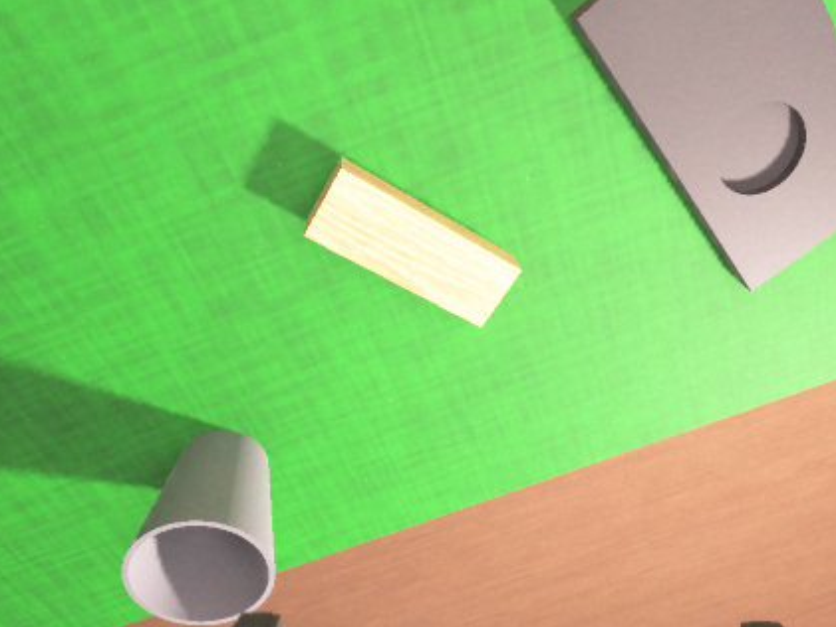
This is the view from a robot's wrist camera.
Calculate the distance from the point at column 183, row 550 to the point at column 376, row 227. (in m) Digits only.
0.218
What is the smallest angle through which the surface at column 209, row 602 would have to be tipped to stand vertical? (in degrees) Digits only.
7
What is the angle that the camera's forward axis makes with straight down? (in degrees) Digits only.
27
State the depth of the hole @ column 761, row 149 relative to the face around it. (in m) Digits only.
0.007
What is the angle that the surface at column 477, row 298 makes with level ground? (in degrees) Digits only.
0
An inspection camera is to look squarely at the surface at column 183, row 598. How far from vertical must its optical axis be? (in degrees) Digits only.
83
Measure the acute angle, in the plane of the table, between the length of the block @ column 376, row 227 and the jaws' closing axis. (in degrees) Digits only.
31
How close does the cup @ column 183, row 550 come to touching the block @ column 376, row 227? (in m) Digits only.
0.136
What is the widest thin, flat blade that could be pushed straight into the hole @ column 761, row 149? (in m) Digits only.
0.048
